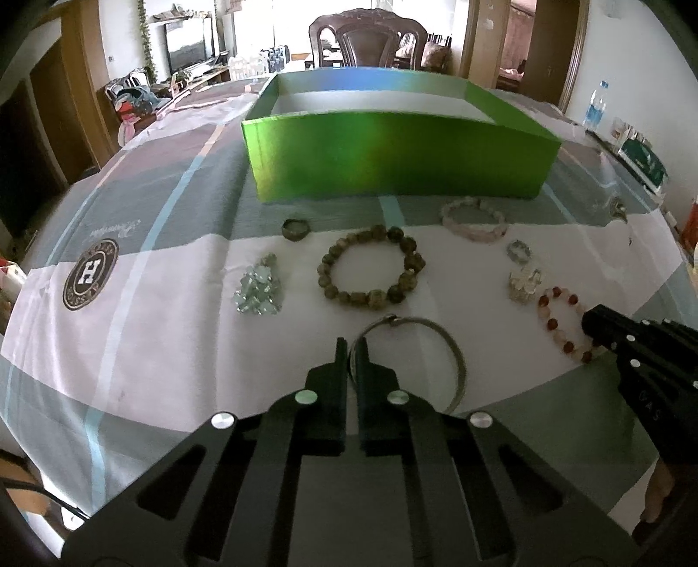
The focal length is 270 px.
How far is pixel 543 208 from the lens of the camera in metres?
0.22

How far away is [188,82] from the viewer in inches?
97.25

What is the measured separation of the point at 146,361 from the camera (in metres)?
0.12

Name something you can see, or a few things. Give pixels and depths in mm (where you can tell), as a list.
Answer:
- brown bead bracelet (373, 266)
- dark ring (295, 229)
- wooden chair (369, 42)
- pink bead bracelet (473, 217)
- silver bangle (441, 344)
- open green box (392, 161): 186 mm

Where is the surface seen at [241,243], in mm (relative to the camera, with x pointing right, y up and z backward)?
(-77, 24, -180)

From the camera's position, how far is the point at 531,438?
0.325 feet

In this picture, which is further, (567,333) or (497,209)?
(497,209)

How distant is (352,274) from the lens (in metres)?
0.17

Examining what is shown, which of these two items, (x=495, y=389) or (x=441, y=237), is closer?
(x=495, y=389)

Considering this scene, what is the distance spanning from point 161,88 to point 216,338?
3585 mm

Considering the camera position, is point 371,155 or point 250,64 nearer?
point 371,155

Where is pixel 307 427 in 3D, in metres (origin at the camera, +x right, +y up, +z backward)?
(-0.012, -0.044, -0.069)

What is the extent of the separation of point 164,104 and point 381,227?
10.744 feet

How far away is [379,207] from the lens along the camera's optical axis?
204 mm

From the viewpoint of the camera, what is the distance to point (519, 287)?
15.0 cm

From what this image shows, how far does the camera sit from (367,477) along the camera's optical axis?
0.314 ft

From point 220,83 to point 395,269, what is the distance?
0.79 meters

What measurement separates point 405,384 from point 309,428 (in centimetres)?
6.9
